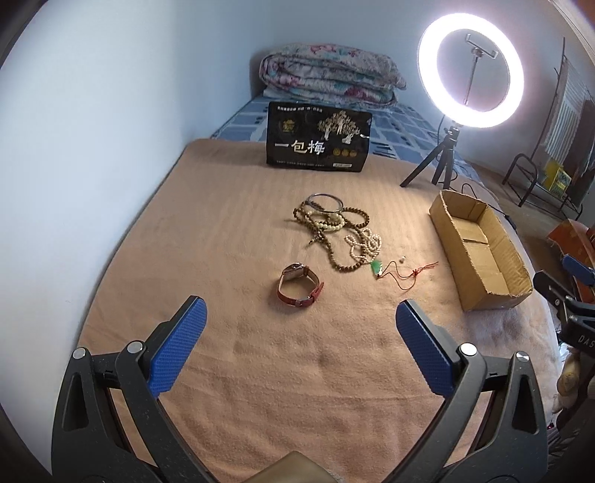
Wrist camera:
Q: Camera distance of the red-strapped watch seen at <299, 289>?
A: 31.4 cm
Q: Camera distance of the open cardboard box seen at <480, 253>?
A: 37.8 cm
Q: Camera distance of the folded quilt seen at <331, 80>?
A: 94.7 cm
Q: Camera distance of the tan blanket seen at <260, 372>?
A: 23.2 cm
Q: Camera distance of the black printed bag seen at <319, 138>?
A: 48.2 cm
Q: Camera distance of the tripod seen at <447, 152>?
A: 41.7 cm
